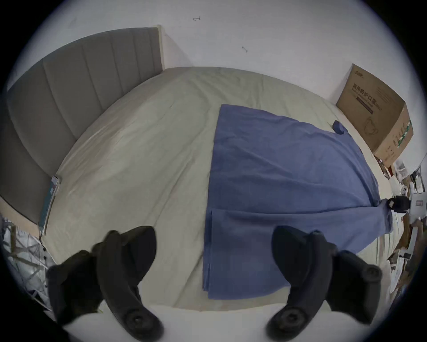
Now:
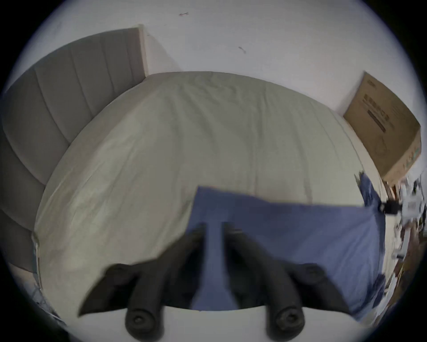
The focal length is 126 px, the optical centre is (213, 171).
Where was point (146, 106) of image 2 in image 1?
[174, 85]
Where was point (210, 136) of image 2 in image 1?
[225, 98]
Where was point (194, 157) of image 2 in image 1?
[217, 106]
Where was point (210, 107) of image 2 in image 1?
[223, 86]
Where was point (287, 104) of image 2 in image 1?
[280, 88]
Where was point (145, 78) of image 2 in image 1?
[163, 71]
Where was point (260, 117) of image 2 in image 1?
[258, 93]
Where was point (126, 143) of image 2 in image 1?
[168, 101]
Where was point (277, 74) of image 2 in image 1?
[273, 68]
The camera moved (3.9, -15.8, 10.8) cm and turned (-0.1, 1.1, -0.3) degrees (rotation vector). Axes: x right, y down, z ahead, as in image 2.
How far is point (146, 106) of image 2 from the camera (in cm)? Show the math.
In image 1: (174, 85)
Lens distortion: too large to triangulate
Estimated depth ~ 31.7 cm
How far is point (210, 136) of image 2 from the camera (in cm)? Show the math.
In image 1: (225, 98)
Lens distortion: too large to triangulate
Estimated depth ~ 24.7 cm
